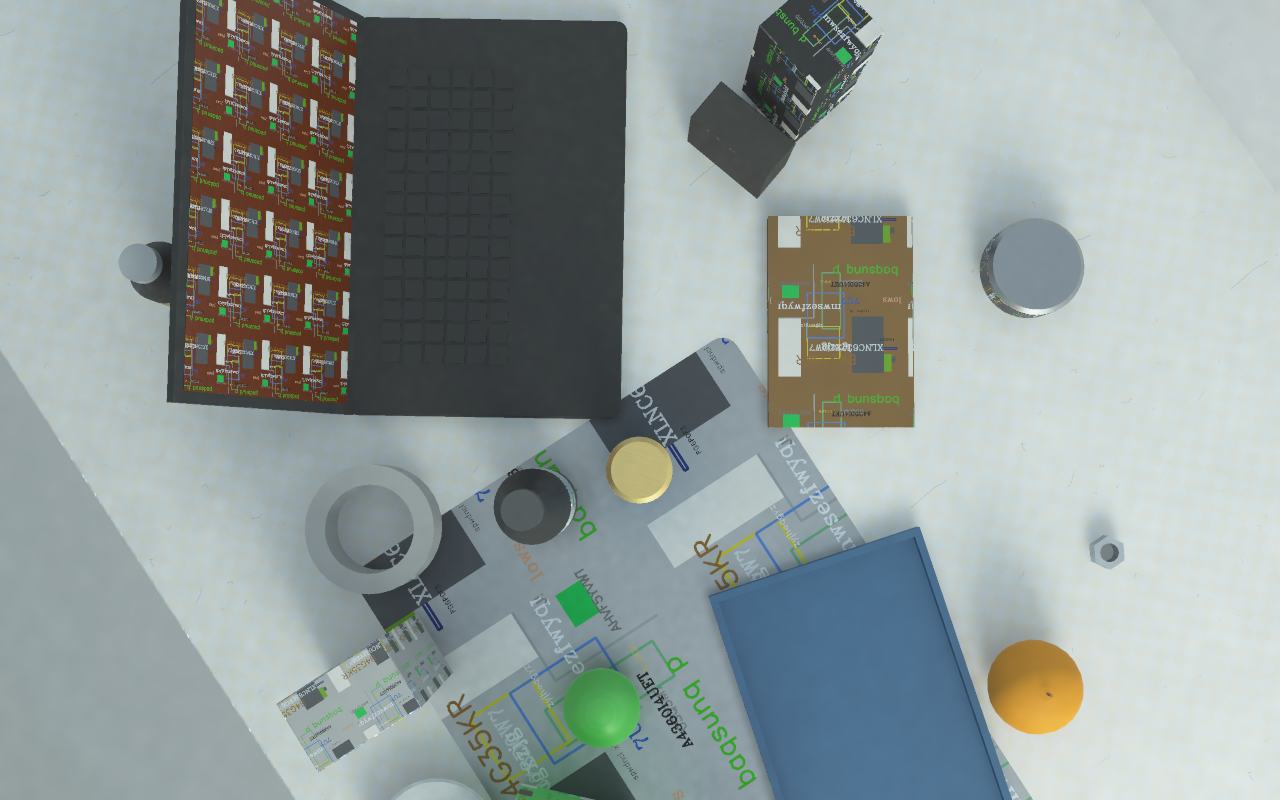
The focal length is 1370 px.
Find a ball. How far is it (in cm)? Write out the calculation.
Position in the image: (601, 707)
Edges: (589, 745), (614, 670)
Size in pixels = sqrt((614 - 589)**2 + (745 - 670)**2) = 79 px
True size ~ 6.5 cm
Depth = focal length * true size / size in pixels = 1370 * 6.5 / 79 = 112.7 cm
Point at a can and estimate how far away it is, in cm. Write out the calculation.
Position in the image: (639, 470)
Edges: (606, 470), (672, 470)
Size in pixels = 672 - 606 = 66 px
True size ~ 5.2 cm
Depth = focal length * true size / size in pixels = 1370 * 5.2 / 66 = 107.9 cm
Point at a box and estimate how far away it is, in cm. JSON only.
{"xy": [808, 61], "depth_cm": 105.1}
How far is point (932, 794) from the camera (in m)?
1.199
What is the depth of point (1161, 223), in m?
1.228
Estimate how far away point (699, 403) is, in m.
1.219
